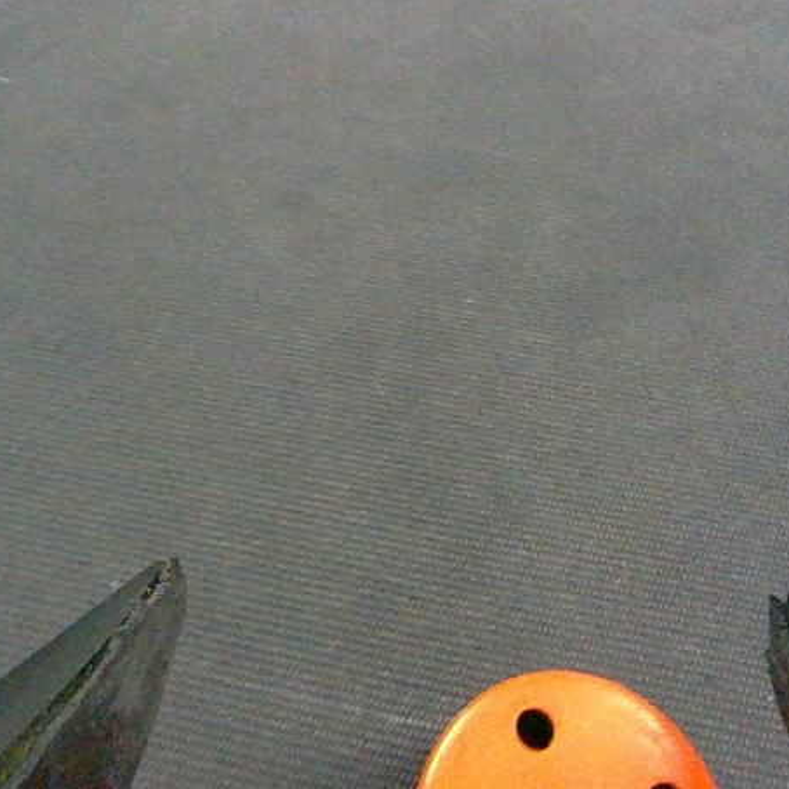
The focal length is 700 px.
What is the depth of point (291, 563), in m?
0.189
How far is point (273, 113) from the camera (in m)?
0.303
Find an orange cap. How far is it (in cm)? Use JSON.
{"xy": [550, 729], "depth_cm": 9.9}
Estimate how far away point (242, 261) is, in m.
0.253
